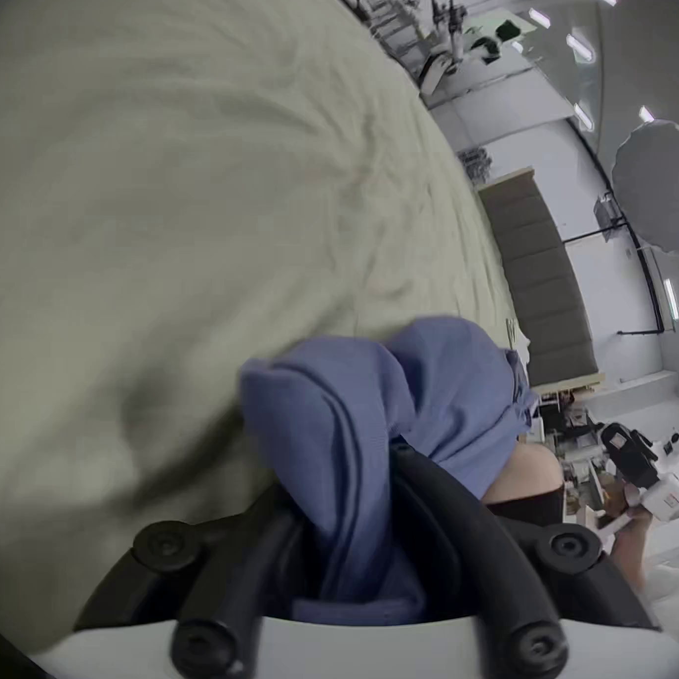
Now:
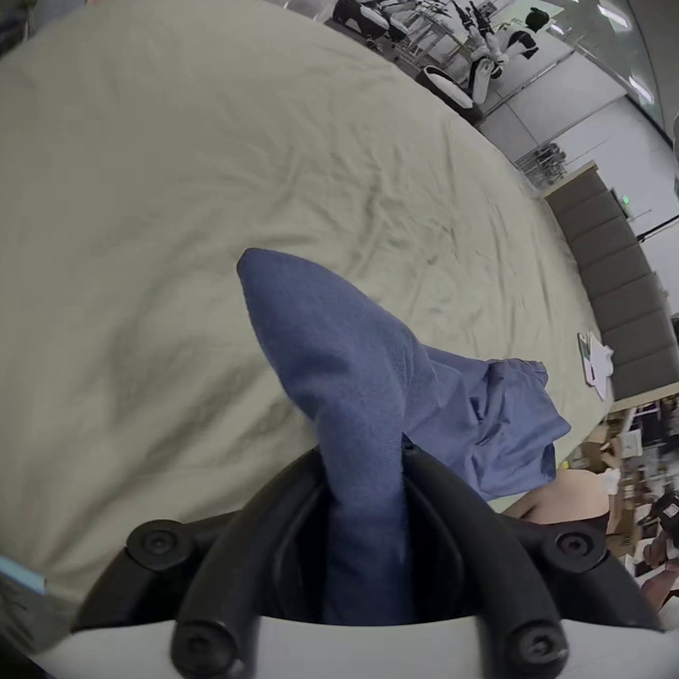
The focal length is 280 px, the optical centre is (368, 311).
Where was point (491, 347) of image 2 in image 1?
[460, 313]
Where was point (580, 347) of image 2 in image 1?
[508, 333]
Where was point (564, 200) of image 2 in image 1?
[495, 197]
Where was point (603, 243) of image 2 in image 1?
[530, 241]
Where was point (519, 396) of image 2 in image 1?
[506, 362]
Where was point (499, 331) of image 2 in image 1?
[462, 299]
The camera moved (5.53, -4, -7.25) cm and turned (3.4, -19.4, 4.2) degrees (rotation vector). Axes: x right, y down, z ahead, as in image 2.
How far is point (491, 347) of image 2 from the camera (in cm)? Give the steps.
Same point in image 1: (460, 313)
Lens distortion: too large to triangulate
Estimated depth ≈ 35.3 cm
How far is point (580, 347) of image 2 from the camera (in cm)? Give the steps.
Same point in image 1: (508, 333)
Lens distortion: too large to triangulate
Estimated depth ≈ 68.9 cm
